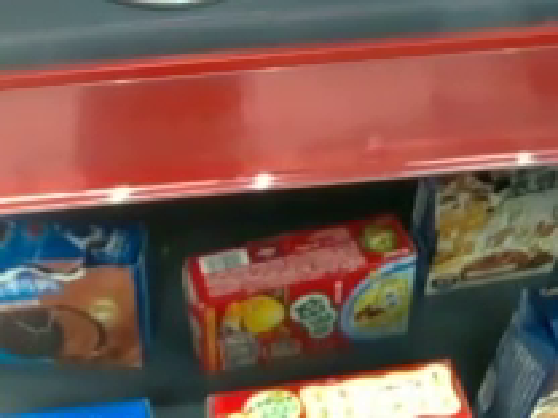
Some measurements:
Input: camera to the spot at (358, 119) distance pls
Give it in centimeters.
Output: About 24.2 cm
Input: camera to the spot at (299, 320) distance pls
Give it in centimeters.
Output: About 55.4 cm
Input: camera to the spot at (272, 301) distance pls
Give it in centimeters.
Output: About 53.6 cm
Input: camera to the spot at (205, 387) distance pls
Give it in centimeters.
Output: About 56.8 cm
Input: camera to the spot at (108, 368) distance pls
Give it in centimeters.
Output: About 57.3 cm
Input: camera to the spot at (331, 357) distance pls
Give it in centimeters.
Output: About 57.7 cm
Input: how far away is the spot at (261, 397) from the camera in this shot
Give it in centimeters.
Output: About 48.2 cm
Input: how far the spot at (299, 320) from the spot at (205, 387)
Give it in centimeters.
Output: About 7.7 cm
